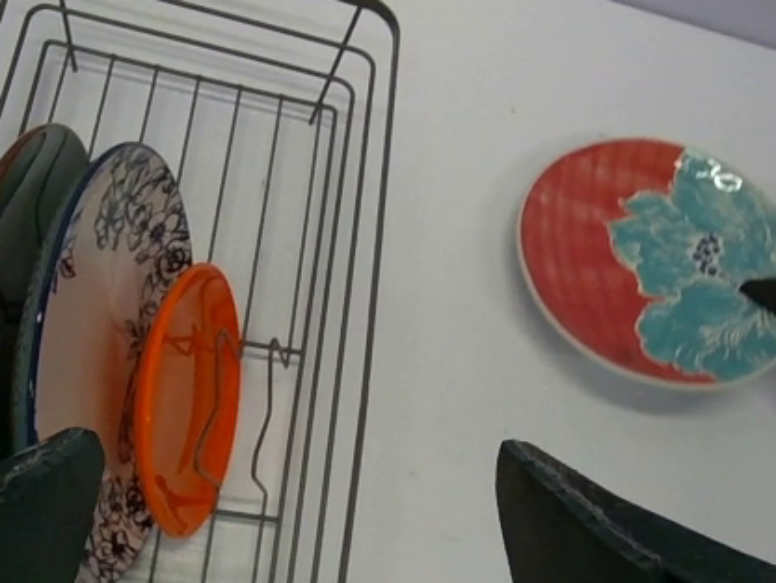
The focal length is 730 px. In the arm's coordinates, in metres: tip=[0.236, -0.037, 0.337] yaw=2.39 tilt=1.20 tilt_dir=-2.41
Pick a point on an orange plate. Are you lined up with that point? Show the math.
Orange plate: at (188, 373)
Going straight down, the gripper lands at: (192, 553)
Gap right in the image ~ -0.013 m
Gap up in the image ~ 0.087 m
Image right, in the arm's axes = (cos(yaw), sin(yaw)) = (cos(2.39), sin(2.39)) = (-0.731, 0.683)
Image up, in the arm's axes = (-sin(yaw), cos(yaw)) = (-0.683, -0.731)
Move = gap right * image right + gap up * image up = -0.013 * (-0.731, 0.683) + 0.087 * (-0.683, -0.731) = (-0.050, -0.072) m
Target = tip + move = (0.236, -0.037) + (-0.050, -0.072) = (0.186, -0.109) m
Length of the move = sqrt((-0.050)**2 + (-0.072)**2) = 0.088 m
Lined up (within 0.02 m)? 0.088 >= 0.02, so no
